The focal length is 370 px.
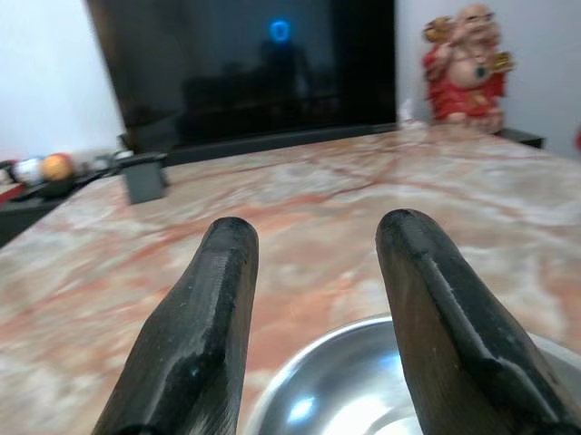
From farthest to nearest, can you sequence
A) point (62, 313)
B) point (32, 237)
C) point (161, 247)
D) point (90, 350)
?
point (32, 237) → point (161, 247) → point (62, 313) → point (90, 350)

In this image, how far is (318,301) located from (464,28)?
1362 mm

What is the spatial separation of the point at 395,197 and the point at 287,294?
0.820 feet

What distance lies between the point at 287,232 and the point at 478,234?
21.8 centimetres

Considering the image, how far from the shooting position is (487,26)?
4.286 feet

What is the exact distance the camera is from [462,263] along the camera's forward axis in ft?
0.249

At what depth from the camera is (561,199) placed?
44.7cm

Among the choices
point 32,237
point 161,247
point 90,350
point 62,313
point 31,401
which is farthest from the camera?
point 32,237

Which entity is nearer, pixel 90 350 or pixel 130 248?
pixel 90 350

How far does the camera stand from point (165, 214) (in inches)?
22.84

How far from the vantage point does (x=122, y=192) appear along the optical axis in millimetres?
732

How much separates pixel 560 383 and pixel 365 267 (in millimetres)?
312

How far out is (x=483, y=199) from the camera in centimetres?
47.5

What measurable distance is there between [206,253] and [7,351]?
35.4 centimetres

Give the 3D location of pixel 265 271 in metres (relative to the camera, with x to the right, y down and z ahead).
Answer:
(-0.030, 0.056, 0.383)

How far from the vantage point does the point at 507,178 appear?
532 mm

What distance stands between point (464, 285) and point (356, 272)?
0.970ft

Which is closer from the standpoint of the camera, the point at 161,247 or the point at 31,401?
the point at 31,401

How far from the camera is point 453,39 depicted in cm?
132.3

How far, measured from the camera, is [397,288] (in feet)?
0.302

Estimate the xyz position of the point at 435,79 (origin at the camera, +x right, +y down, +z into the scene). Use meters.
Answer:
(0.522, -0.514, 1.355)

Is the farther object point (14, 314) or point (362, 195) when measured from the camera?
point (362, 195)

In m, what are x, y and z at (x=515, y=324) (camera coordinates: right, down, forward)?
(0.038, 0.018, 0.062)
